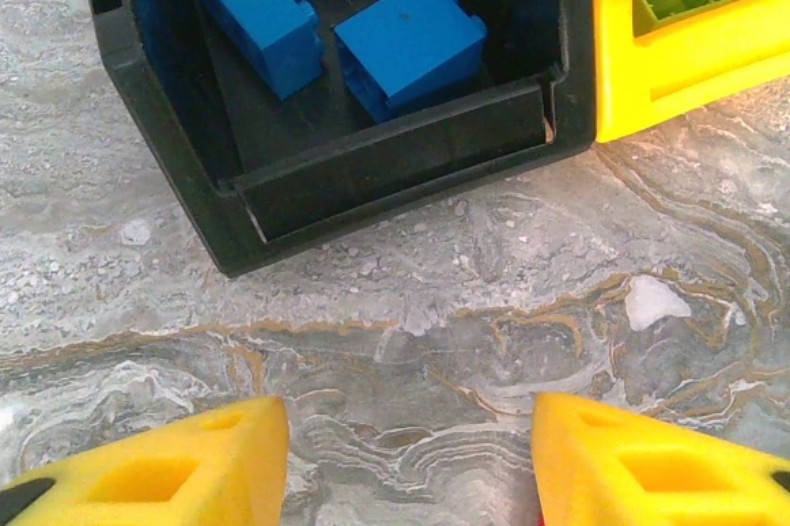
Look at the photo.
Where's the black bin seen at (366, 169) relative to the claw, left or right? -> left
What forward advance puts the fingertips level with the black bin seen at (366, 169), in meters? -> 0.074
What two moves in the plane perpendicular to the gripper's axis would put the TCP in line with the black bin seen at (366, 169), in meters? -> 0.012 left, 0.020 up
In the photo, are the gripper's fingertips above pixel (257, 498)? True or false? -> True
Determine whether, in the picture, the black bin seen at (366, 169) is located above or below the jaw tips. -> Above
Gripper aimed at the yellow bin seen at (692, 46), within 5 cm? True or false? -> False
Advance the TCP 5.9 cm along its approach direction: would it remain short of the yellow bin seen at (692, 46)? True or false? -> True
